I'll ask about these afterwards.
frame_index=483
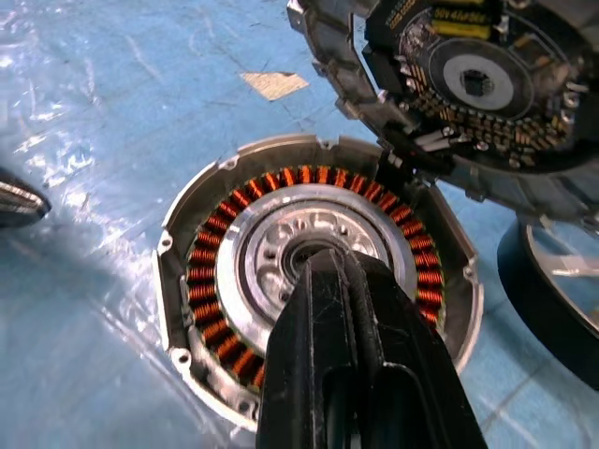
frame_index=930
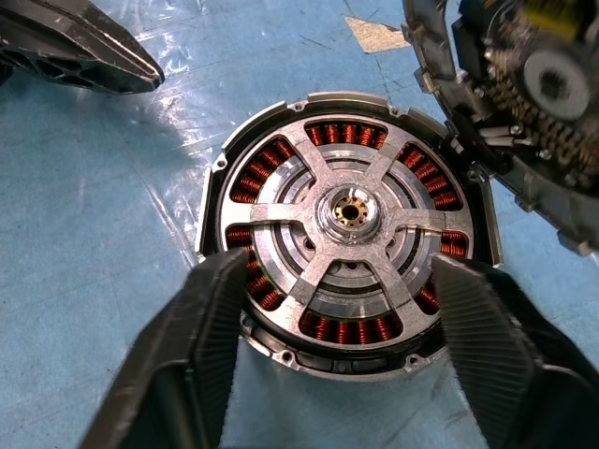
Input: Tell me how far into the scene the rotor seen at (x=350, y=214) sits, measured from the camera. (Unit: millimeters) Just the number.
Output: 123
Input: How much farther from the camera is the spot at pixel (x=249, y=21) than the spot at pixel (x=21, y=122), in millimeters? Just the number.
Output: 26
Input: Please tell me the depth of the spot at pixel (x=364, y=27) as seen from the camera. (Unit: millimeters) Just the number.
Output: 192
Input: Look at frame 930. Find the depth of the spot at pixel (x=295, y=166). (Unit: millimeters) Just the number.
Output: 128
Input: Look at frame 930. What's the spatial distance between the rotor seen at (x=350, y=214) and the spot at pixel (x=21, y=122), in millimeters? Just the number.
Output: 156
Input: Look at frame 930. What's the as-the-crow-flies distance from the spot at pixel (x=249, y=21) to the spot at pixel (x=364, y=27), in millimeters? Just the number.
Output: 60
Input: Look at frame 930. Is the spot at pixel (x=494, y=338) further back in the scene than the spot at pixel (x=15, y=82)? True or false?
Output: False.
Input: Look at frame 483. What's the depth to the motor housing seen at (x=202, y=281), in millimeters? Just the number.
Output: 111
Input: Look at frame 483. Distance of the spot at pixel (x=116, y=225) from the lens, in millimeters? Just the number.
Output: 149
